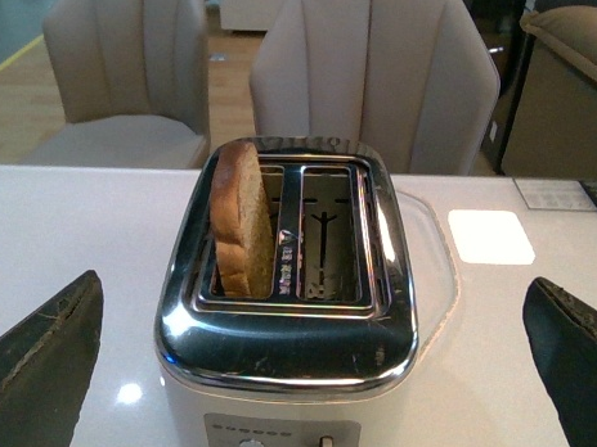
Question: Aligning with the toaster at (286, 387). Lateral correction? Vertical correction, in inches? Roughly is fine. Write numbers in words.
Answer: left: zero inches, down: six inches

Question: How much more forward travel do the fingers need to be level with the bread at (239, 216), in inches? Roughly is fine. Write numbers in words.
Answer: eight inches

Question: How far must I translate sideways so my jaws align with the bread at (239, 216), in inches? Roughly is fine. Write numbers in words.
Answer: left: one inch

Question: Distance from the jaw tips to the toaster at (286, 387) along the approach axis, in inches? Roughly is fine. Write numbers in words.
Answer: four inches

